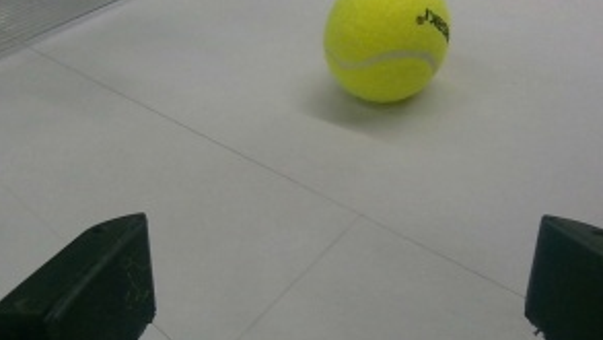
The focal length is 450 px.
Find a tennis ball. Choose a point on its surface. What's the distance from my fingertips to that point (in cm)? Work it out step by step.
Where the fingertips would meet: pixel (333, 240), depth ≈ 11.2 cm
Tennis ball: pixel (387, 25), depth ≈ 21.2 cm
Ahead = object depth - fingertip depth = 21.2 - 11.2 = 10.0 cm
Right of the fingertips ≈ 3.4 cm
Down from the fingertips ≈ -9.6 cm
Distance = √(ahead² + right² + down²) = √(10.0² + 3.4² + (-9.6)²) = 14.3 cm
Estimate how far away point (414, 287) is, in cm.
17.2
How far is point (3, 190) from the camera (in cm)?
23.9
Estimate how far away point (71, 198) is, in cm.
22.9
